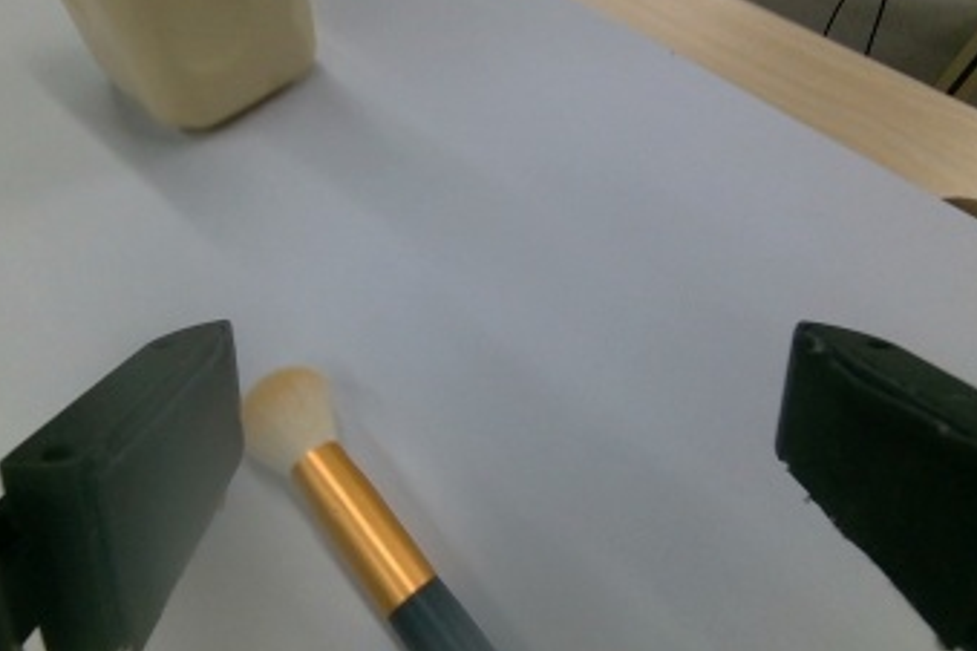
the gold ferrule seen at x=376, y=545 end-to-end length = 0.044 meters
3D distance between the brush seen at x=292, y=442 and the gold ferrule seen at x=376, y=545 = 0.036 meters
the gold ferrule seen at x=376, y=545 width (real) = 0.016 meters
